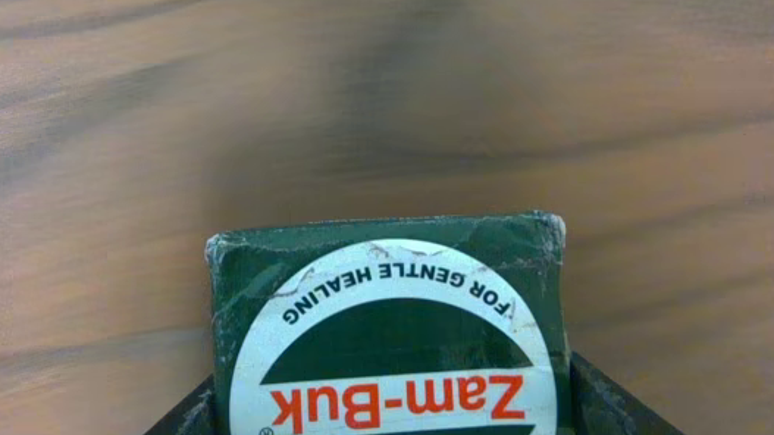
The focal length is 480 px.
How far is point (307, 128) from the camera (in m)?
0.108
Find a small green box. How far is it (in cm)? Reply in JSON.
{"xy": [391, 334], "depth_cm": 7.4}
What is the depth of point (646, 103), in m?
0.112
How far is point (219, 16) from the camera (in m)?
0.110
